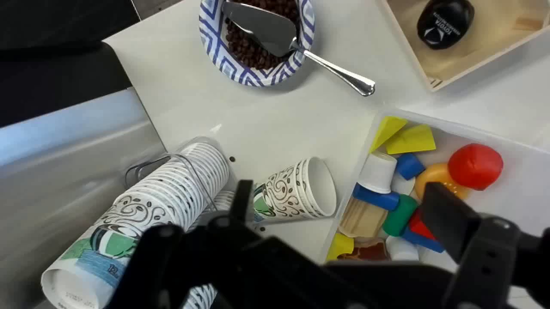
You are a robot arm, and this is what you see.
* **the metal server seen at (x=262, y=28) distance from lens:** 40.6 centimetres
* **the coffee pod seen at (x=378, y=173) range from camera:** 42.7 centimetres
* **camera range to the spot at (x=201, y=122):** 51.4 centimetres
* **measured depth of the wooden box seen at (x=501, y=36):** 36.9 centimetres
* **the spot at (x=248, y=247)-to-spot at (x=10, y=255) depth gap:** 22.6 centimetres
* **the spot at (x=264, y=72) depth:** 43.3 centimetres
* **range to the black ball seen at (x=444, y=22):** 34.0 centimetres
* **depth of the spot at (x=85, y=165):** 41.2 centimetres
